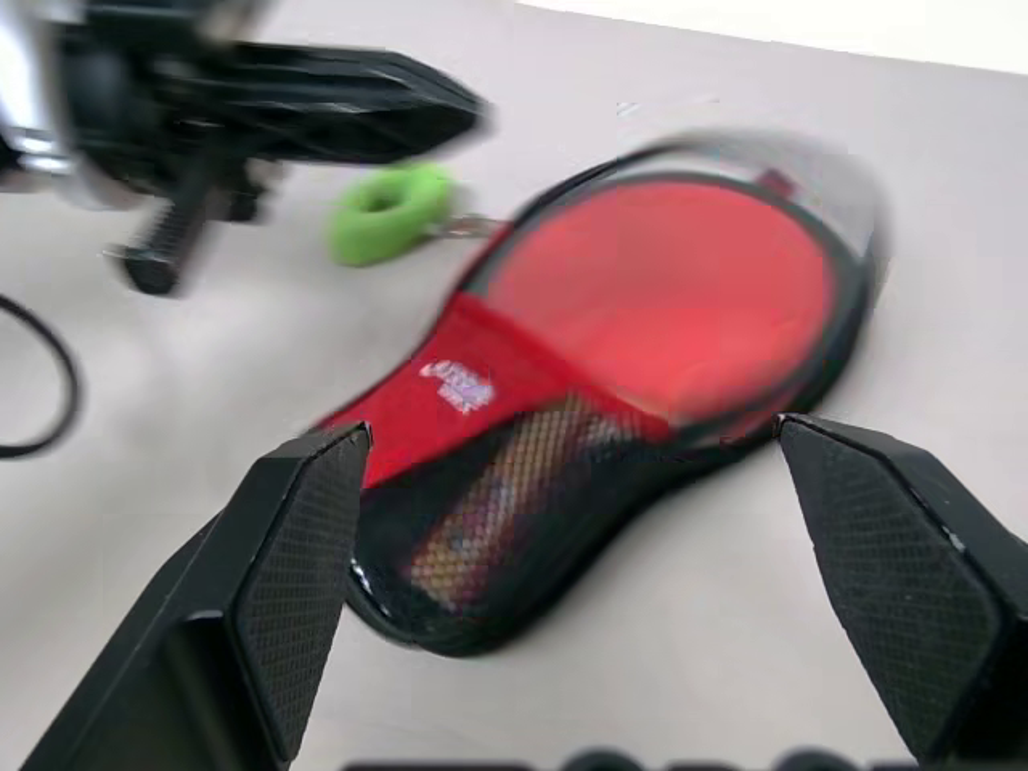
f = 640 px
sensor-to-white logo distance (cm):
23.5
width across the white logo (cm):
1.5
